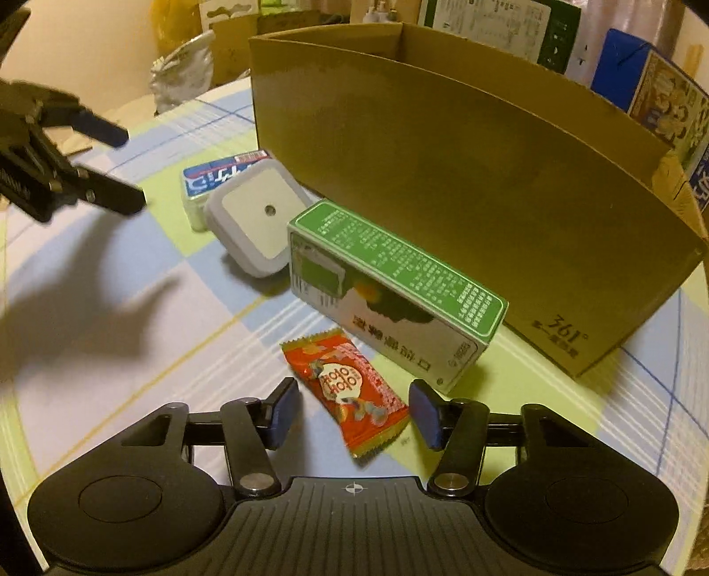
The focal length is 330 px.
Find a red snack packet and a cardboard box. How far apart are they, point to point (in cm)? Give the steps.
Red snack packet: at (370, 413), depth ≈ 15.2 cm
Cardboard box: at (414, 309), depth ≈ 14.6 cm
Offset in the image plane ≈ 5.3 cm
Depth offset = 15.2 - 14.6 = 0.6 cm
Distance = sqrt(offset in the image plane^2 + depth offset^2) = sqrt(5.3^2 + 0.6^2) = 5.3 cm
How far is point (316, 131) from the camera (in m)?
0.217
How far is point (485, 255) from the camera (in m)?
0.183
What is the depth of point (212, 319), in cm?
19.2
